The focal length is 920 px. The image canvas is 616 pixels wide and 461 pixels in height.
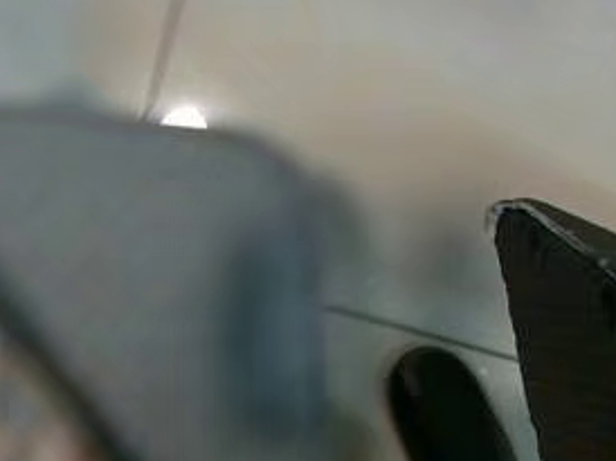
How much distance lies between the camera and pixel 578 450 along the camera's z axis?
0.100 metres

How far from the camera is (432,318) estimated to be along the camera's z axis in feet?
2.332

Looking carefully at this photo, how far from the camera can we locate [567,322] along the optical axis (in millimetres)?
101

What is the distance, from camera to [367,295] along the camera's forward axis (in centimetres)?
71.5

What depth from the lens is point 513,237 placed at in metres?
0.116

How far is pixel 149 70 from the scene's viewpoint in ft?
2.407

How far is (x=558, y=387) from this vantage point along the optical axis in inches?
4.13

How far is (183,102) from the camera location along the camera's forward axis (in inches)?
28.78

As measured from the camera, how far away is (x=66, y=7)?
28.92 inches
